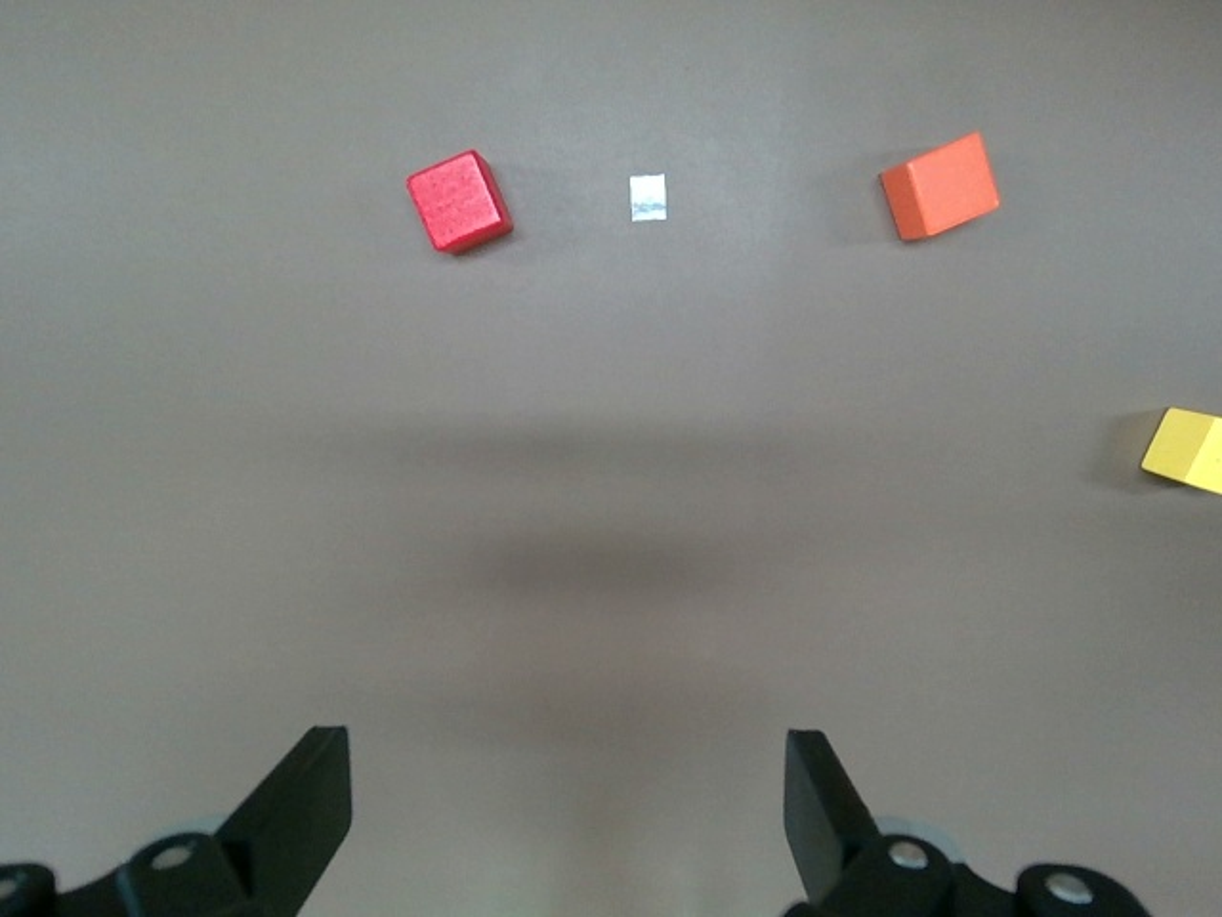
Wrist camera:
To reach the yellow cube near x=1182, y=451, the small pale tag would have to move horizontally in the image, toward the right.
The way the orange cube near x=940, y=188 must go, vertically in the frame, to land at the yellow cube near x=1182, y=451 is down.
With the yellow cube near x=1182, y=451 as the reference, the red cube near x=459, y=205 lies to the left in the picture.
